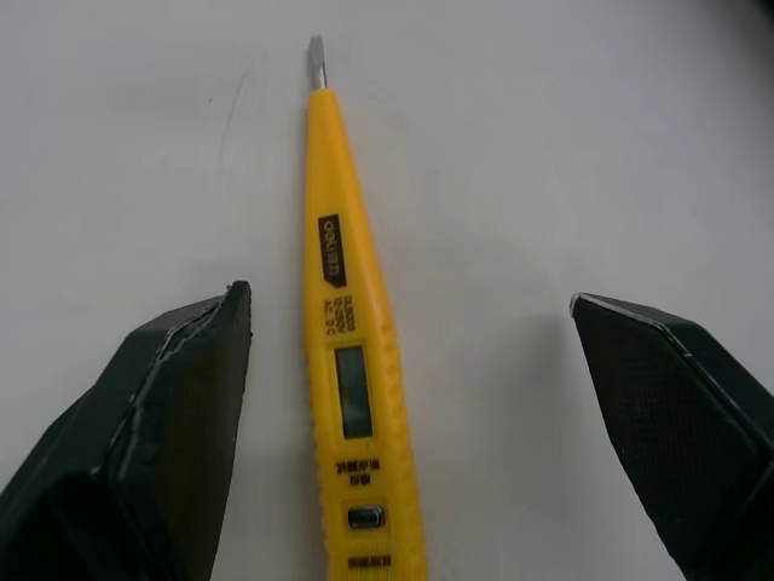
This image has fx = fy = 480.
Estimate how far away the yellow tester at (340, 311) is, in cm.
9.6
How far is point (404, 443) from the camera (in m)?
0.09
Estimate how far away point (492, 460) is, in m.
0.10
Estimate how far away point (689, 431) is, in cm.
6.4
